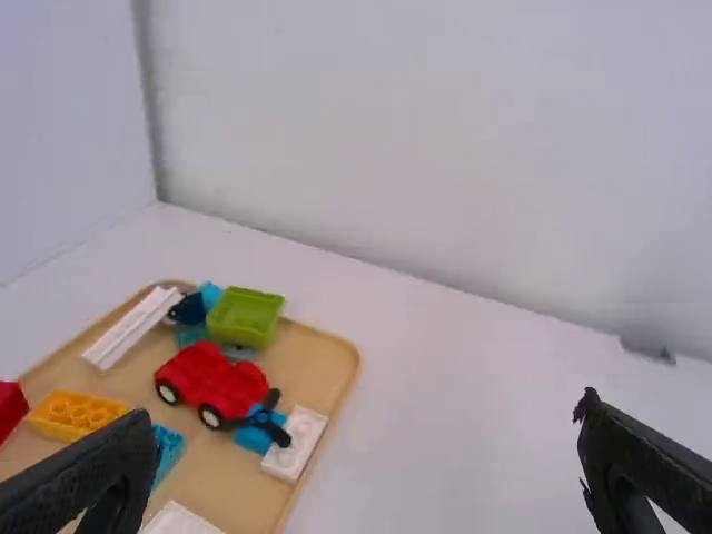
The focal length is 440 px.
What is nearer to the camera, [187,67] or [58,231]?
[58,231]

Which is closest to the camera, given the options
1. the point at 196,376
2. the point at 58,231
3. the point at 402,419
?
the point at 196,376

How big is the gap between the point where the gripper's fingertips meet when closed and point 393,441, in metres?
0.326

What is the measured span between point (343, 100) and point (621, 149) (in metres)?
0.339

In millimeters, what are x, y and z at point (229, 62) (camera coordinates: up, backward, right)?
(280, -579, -182)

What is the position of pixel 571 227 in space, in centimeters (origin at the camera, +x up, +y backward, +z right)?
(5.6, -55.5, 26.4)

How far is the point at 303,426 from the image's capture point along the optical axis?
0.380 metres

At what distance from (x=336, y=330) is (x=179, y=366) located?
17.7 cm

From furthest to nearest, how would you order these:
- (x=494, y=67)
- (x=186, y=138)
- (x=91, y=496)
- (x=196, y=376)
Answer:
(x=186, y=138)
(x=494, y=67)
(x=196, y=376)
(x=91, y=496)

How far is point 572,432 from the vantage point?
17.11 inches

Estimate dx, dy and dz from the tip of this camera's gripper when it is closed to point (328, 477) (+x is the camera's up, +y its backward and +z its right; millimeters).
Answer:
(-137, -264, -31)

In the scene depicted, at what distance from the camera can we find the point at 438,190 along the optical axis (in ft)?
1.911

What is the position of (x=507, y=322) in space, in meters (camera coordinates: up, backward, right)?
(-0.067, -0.572, 0.187)

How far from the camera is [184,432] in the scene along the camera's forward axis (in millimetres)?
369

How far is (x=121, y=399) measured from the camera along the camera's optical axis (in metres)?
0.385

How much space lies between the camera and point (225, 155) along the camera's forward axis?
2.141 feet

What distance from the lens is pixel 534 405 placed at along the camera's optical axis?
1.500 feet

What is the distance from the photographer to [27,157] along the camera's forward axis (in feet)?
1.562

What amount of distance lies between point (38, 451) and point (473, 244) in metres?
0.520

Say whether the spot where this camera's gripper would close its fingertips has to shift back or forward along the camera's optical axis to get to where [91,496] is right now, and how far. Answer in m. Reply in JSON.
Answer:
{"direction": "back", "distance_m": 0.022}

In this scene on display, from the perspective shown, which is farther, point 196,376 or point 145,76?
point 145,76

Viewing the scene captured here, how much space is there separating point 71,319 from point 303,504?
32.0cm

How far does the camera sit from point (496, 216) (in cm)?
57.7

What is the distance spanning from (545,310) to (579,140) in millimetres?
242

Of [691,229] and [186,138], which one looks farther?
[186,138]

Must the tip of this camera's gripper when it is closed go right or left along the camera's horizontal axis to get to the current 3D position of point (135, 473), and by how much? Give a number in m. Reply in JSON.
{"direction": "left", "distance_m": 0.047}

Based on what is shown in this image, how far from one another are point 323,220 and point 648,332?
1.590 ft
